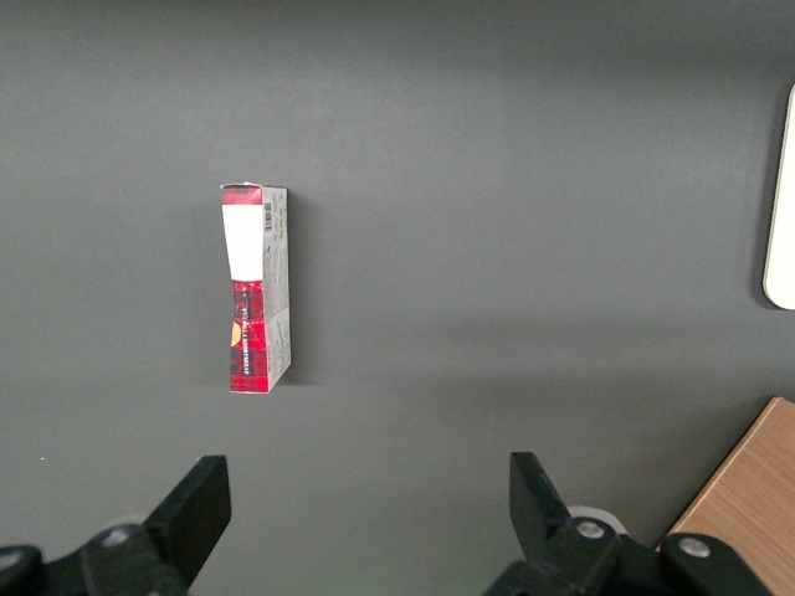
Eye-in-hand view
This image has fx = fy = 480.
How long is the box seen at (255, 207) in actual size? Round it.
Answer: close to 0.20 m
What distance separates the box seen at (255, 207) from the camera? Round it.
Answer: About 0.43 m.
